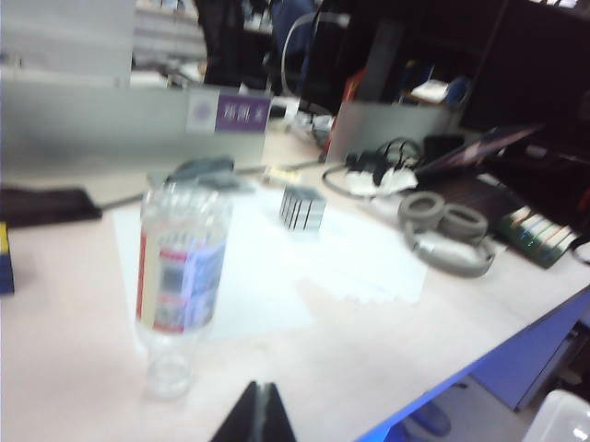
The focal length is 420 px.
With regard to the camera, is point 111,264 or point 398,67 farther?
point 398,67

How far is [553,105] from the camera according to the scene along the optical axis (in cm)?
118.0

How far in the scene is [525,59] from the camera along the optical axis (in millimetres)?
1152

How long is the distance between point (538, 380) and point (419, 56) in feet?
3.89

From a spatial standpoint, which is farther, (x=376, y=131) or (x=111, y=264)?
(x=376, y=131)

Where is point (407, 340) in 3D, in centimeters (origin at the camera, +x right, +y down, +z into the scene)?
(13.3, 15.2, 53.7)

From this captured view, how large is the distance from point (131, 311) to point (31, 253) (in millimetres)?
162

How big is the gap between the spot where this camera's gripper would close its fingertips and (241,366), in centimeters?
36.6

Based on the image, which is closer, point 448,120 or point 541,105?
point 541,105

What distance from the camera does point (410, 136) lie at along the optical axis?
1.23 metres

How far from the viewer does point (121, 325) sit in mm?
451

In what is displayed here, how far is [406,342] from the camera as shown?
0.53 meters

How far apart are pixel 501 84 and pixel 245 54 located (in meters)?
1.63

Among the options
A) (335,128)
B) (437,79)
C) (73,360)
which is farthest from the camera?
(437,79)

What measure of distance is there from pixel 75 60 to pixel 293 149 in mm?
541

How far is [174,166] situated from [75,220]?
25.4cm

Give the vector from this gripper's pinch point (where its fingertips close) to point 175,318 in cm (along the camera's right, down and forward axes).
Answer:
(-8.8, 3.6, 22.6)

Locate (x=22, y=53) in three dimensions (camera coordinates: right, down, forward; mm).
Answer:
(-471, -283, 703)

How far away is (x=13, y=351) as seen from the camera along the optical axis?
1.285 ft

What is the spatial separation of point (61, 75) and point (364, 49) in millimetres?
750

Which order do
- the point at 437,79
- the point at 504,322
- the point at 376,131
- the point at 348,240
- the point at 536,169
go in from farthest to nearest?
1. the point at 437,79
2. the point at 376,131
3. the point at 348,240
4. the point at 504,322
5. the point at 536,169

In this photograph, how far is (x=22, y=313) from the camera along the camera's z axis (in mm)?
434

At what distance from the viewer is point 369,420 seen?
41.6 cm

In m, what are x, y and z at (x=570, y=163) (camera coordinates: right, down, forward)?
(0.228, -0.050, 0.358)

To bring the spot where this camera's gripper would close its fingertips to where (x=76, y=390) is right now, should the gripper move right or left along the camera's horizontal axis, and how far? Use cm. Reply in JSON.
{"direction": "left", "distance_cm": 19.1}

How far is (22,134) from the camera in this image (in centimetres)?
64.1

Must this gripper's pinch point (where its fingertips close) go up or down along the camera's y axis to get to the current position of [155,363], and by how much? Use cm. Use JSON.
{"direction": "down", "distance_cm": 10.2}
